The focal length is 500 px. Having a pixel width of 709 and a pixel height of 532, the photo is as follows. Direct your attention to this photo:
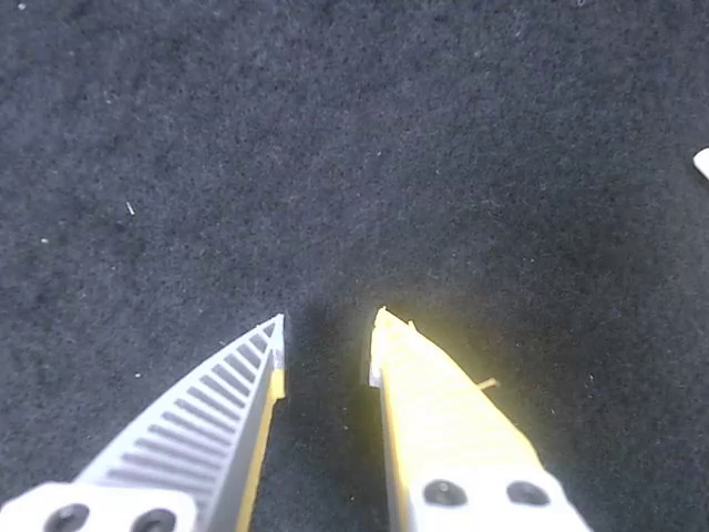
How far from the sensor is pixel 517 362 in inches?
5.53

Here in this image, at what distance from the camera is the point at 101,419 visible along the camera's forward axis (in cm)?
12.9

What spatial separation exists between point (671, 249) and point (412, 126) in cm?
8.2

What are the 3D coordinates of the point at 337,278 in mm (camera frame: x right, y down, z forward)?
(-1, 5, 134)

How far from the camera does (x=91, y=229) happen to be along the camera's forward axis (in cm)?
12.7

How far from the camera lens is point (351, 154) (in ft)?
0.439

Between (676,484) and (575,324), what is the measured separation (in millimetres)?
57

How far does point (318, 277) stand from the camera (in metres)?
0.134

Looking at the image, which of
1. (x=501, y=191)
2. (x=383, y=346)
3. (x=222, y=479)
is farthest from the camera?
(x=501, y=191)

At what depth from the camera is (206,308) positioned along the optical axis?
13.1 centimetres

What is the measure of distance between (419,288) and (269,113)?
61mm

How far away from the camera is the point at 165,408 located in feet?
0.315

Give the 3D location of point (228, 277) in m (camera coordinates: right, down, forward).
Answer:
(-0.030, 0.005, 0.131)

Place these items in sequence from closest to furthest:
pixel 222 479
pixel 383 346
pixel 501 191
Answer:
pixel 222 479 < pixel 383 346 < pixel 501 191

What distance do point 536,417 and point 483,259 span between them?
0.153 ft

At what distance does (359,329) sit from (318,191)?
3.9 centimetres

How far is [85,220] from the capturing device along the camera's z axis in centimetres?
12.7

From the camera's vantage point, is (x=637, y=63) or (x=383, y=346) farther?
(x=637, y=63)

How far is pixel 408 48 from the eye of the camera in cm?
13.4

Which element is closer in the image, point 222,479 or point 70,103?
point 222,479

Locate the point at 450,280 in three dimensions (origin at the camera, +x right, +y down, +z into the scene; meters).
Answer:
(0.029, 0.006, 0.138)

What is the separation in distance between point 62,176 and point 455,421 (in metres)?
0.109
